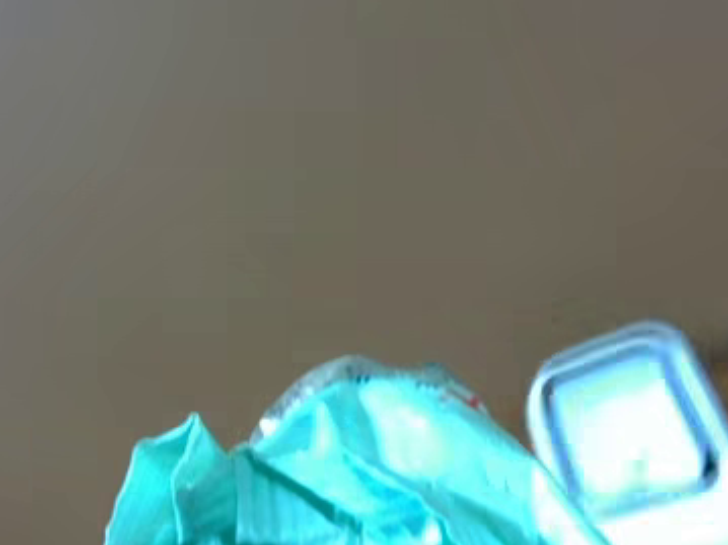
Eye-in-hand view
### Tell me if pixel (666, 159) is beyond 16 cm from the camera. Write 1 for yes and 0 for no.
1

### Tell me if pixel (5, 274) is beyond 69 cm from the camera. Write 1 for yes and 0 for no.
0

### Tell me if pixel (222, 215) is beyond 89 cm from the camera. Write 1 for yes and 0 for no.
0

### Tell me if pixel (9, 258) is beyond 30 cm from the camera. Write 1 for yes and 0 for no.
1

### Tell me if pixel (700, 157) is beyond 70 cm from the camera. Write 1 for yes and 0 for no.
0

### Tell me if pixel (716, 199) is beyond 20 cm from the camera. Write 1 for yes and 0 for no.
1

